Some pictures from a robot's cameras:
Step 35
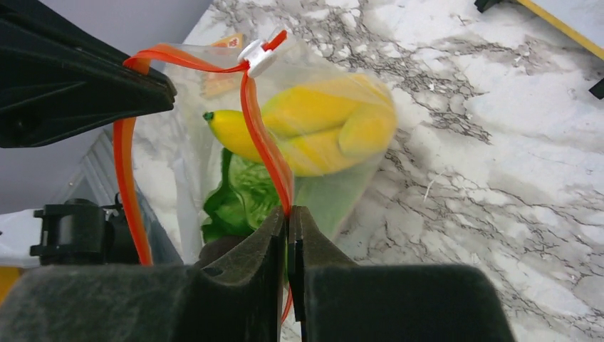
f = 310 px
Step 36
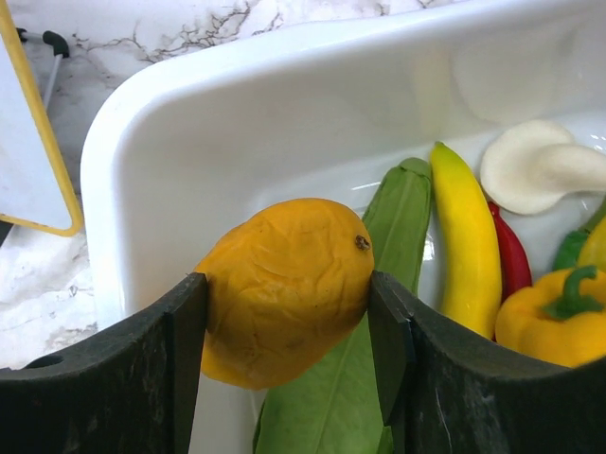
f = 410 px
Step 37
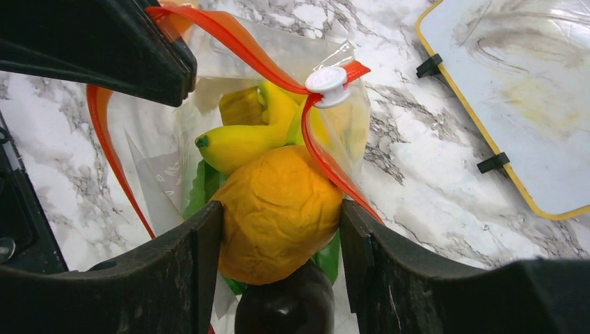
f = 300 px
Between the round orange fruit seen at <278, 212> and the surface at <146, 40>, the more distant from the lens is the round orange fruit seen at <278, 212>.
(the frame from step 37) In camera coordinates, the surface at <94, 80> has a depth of 9.2 centimetres.
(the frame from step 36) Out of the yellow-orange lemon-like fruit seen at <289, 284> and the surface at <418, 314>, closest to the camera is the surface at <418, 314>.
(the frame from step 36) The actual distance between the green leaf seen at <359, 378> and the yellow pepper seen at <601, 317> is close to 11.8 centimetres.
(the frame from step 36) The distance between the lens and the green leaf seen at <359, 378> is 21.6 centimetres.
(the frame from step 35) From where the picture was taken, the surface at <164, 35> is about 60.9 centimetres away.
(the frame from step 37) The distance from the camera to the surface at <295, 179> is 13.2 centimetres.
